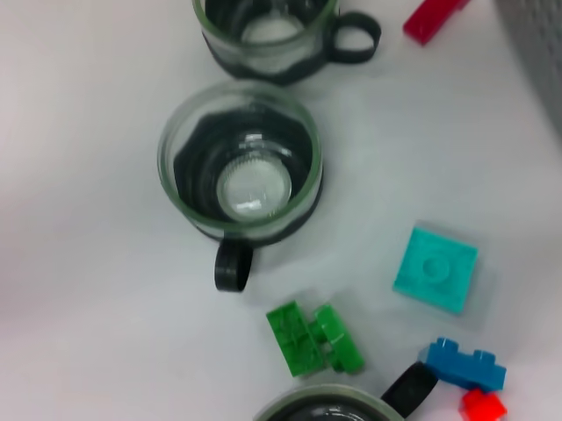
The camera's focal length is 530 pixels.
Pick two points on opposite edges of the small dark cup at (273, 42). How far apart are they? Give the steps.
Actual size ≈ 9.8 cm
Edge pixels: (206, 42), (378, 42)
Size in pixels = 378 - 206 = 172 px
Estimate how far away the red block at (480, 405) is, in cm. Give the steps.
Actual size ≈ 1.6 cm
Edge pixels: (463, 405), (502, 405)
Size in pixels = 502 - 463 = 39 px
Distance from the camera = focal length × actual size / size in pixels = 530 × 1.6 / 39 = 21.7 cm
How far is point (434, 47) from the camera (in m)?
0.306
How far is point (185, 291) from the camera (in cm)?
27.3
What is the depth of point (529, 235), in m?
0.267
